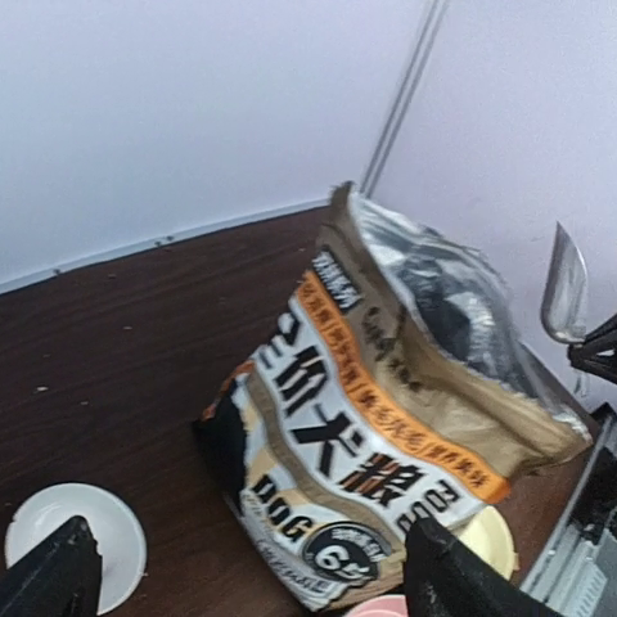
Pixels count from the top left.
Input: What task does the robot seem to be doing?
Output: Scooping or serving pet food
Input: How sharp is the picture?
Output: It is fairly soft and a little blurry, though the large printed characters can still be read.
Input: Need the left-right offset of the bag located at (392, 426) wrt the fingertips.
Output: For the bag located at (392, 426): 8 cm right.
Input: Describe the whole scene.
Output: An open, mostly brown, white and orange bag of dog food stands tilted on a dark wooden surface with pale walls behind it. A white round dish sits at the lower left, and parts of a yellow and a pink dish show near the bottom of the bag. Dark gripper parts show along the bottom edge, and a scoop-like metallic or clear object is held by a black gripper at the right.
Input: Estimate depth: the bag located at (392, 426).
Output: 22 cm, roughly.
